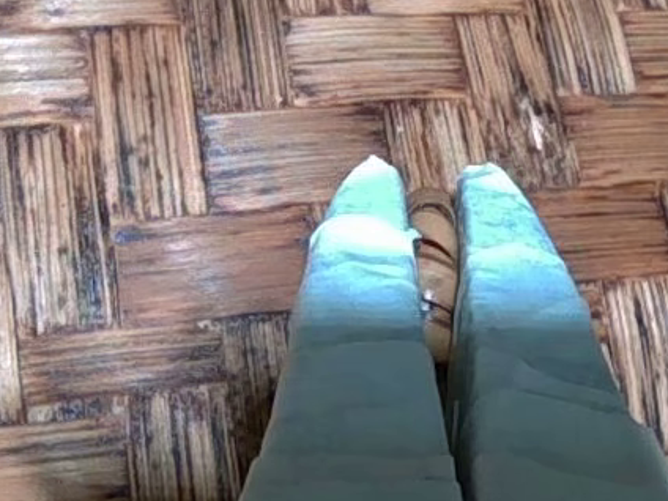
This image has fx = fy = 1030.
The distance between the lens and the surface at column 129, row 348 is 0.14 meters.
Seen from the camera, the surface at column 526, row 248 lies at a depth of 0.13 meters.
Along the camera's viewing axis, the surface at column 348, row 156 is 0.15 meters out.
